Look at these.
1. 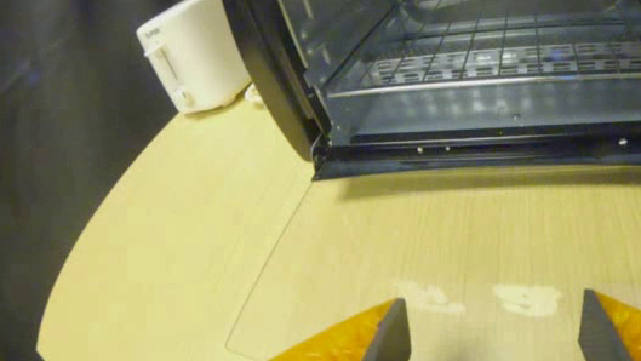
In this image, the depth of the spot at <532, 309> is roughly 16 cm.
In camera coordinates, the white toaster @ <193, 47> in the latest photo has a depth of 46 cm.
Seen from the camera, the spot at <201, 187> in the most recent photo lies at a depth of 38 cm.
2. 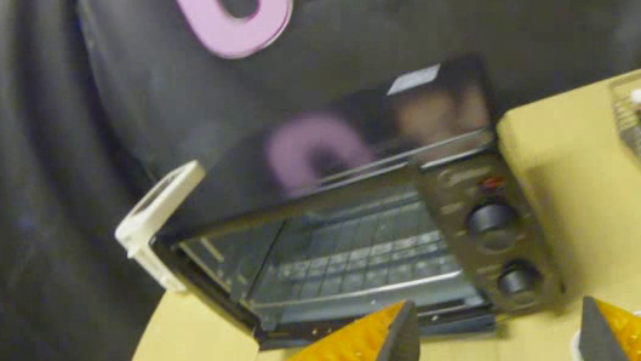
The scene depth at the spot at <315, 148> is 33 cm.
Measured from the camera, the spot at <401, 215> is 44 cm away.
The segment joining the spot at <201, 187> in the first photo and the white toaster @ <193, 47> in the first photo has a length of 20 cm.
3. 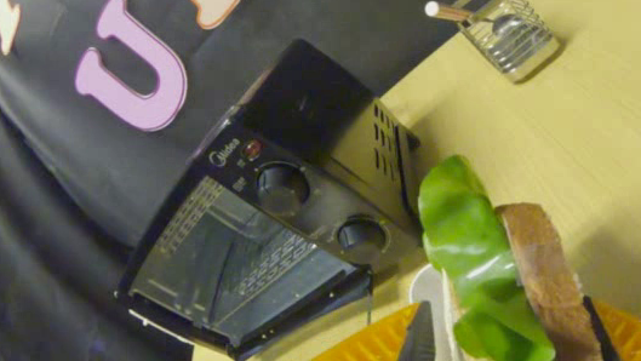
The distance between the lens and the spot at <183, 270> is 48 cm.
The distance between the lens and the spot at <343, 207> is 28 cm.
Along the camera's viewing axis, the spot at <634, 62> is 24 cm out.
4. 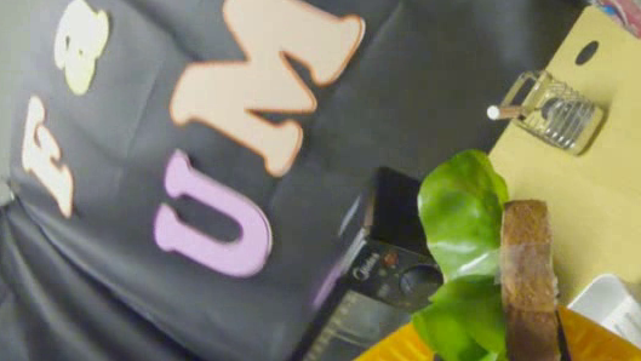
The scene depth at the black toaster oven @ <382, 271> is 29 cm.
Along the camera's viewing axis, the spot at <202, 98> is 81 cm out.
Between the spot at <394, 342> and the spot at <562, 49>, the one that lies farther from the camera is the spot at <562, 49>.
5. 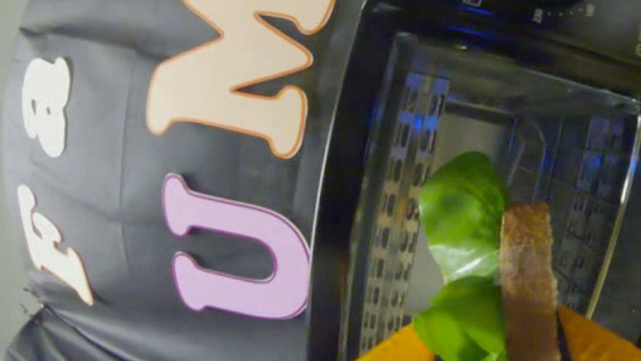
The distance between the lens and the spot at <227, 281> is 74 cm.
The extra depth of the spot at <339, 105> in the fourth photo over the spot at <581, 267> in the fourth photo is 45 cm.
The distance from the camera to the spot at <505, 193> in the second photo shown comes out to 21 cm.
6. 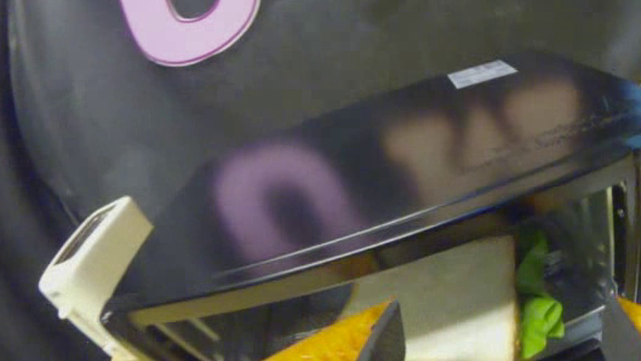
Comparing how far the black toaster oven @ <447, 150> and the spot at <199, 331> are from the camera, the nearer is the black toaster oven @ <447, 150>.
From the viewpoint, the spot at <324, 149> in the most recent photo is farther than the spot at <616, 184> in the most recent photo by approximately 12 cm.
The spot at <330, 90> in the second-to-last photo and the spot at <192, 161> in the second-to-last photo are 29 cm apart.
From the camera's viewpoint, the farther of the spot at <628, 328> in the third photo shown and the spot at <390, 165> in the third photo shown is the spot at <390, 165> in the third photo shown.
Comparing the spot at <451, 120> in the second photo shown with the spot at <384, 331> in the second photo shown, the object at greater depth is the spot at <451, 120> in the second photo shown.
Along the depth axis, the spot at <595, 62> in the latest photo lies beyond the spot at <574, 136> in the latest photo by 39 cm.
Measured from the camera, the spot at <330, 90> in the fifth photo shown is 62 cm away.
